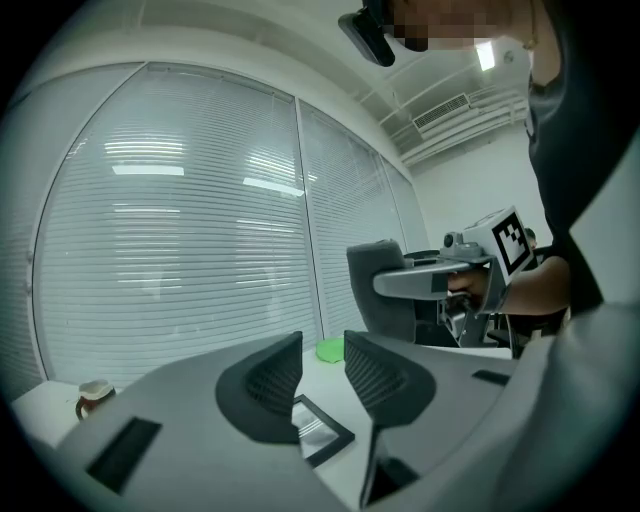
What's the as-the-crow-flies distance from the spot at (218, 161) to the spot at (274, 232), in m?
The vector from the spot at (218, 161) to the spot at (274, 232) has a length of 0.355 meters.
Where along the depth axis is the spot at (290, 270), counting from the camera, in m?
The spot at (290, 270) sits 0.573 meters from the camera.
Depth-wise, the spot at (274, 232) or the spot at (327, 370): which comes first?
Comparing the spot at (274, 232) and the spot at (327, 370), the smaller distance from the camera belongs to the spot at (327, 370).
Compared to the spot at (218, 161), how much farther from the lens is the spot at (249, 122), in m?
The depth gap between the spot at (218, 161) and the farther spot at (249, 122) is 0.098 meters.
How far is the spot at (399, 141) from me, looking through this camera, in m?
The distance between the lens and the spot at (399, 141) is 1.969 meters.
